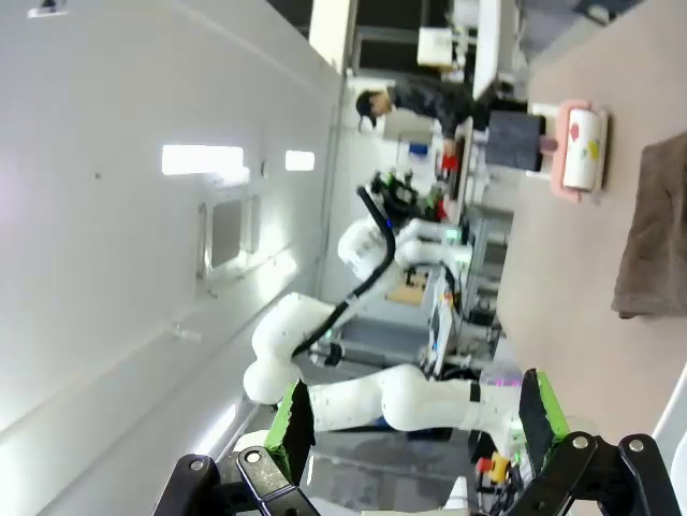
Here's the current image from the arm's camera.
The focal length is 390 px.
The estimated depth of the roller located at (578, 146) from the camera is forty-two centimetres.
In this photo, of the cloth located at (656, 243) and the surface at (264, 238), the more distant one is the surface at (264, 238).
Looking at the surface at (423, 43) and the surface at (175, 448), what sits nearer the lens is the surface at (175, 448).
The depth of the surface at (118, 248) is one hundred ninety-five centimetres.
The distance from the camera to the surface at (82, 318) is one hundred seventy-one centimetres.
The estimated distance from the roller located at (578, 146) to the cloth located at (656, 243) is nineteen centimetres.
